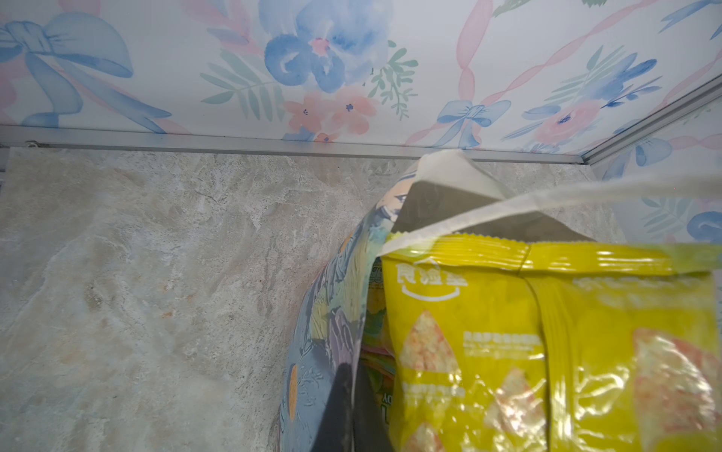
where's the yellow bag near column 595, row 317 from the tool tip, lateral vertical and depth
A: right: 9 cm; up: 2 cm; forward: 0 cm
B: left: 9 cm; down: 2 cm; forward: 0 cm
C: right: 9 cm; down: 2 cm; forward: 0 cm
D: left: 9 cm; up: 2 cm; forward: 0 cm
A: right: 9 cm; up: 2 cm; forward: 0 cm
